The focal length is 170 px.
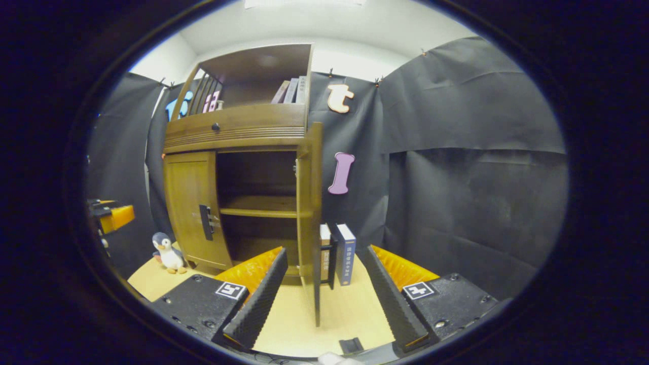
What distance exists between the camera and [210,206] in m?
0.441

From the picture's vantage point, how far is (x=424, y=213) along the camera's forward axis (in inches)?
27.84

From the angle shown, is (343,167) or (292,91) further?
(343,167)

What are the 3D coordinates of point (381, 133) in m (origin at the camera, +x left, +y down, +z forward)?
(-0.428, -0.467, 1.136)

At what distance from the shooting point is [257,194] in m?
0.748

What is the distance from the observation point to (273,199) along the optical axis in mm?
669

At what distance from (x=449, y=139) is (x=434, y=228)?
0.470 meters

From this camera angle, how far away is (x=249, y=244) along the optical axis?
72.8 centimetres

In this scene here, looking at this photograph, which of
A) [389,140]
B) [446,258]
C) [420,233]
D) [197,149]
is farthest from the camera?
[389,140]

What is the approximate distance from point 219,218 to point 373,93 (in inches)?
55.50

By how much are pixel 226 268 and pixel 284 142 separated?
598 millimetres

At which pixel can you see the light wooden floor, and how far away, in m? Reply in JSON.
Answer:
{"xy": [350, 304], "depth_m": 0.445}

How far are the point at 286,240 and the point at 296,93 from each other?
856mm

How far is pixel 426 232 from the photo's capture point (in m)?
0.672

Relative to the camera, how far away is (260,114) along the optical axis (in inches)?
16.56

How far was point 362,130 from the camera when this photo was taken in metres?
1.096

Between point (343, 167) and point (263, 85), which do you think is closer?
point (263, 85)

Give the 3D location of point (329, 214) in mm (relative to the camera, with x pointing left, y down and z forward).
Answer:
(-26, 221, 1096)

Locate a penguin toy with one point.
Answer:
[167,253]
